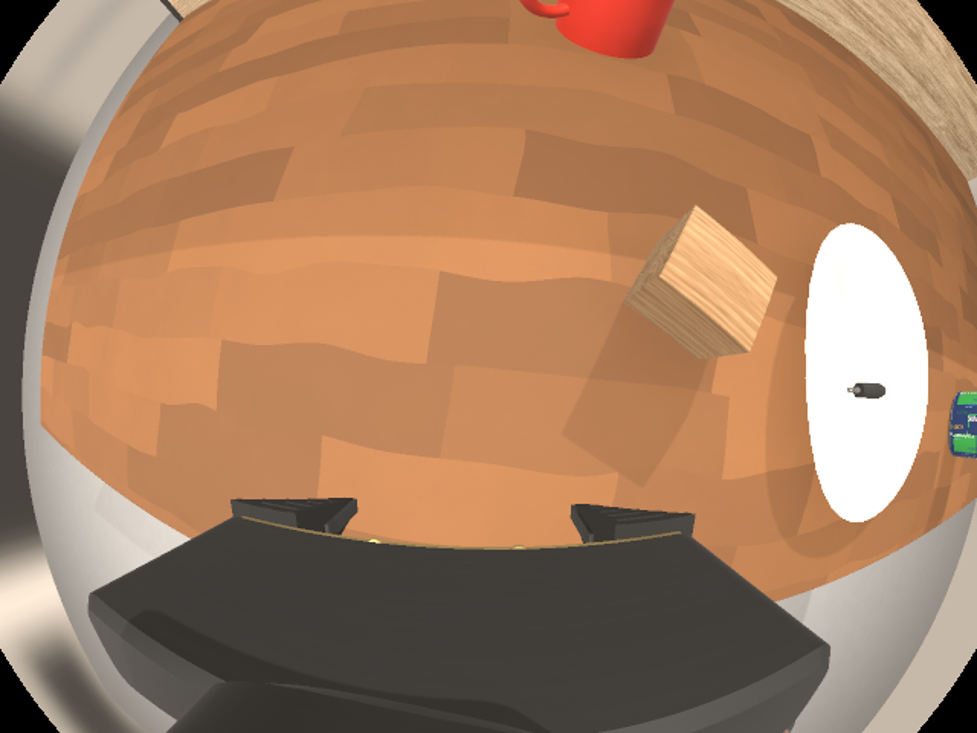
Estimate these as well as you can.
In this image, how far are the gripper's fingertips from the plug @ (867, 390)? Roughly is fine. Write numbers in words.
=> two hundred fifty-six millimetres
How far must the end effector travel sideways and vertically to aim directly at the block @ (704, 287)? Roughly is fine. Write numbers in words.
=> eighty-nine millimetres right, eighty-three millimetres up
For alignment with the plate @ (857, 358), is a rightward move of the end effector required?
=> yes
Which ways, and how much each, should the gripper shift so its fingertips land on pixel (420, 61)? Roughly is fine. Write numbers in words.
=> thirty-five millimetres left, two hundred fifty-four millimetres up, thirty-seven millimetres forward
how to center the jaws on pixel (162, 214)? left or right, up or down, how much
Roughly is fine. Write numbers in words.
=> two hundred forty-three millimetres left, one hundred seventy-three millimetres up
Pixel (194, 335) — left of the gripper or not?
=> yes
